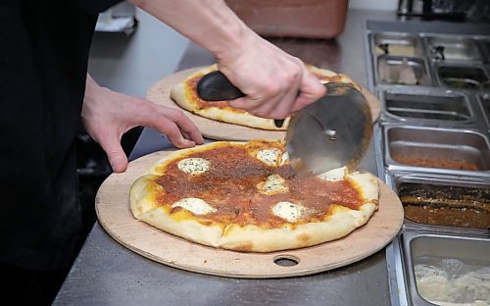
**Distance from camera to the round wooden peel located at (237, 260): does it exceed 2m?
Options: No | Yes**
No

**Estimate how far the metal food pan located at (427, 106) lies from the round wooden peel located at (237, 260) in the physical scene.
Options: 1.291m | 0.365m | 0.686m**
0.686m

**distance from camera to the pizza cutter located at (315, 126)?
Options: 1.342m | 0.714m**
1.342m

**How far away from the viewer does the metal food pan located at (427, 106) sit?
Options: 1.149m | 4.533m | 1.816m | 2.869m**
1.816m

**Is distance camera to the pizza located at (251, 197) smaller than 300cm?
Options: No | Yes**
Yes

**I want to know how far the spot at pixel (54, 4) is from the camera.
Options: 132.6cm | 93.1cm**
132.6cm

